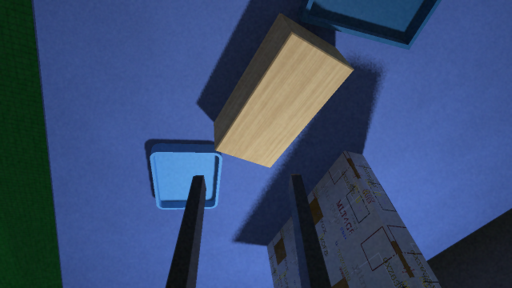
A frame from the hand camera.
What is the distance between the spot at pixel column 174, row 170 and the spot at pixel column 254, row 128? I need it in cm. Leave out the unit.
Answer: 11
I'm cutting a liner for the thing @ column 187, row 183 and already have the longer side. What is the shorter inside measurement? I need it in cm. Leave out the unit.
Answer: 6
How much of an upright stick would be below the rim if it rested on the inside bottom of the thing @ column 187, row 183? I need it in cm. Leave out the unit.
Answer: 1
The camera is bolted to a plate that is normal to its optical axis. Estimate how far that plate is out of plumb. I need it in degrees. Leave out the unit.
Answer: 47
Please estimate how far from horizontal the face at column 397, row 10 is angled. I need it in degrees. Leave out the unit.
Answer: 0
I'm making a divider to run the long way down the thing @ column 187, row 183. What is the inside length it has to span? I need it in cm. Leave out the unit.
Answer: 8
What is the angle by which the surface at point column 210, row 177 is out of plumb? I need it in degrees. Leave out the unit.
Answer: 90
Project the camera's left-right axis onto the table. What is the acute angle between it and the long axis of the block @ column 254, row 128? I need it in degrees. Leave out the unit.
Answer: 59
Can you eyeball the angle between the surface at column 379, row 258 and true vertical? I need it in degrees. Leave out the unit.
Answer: 0
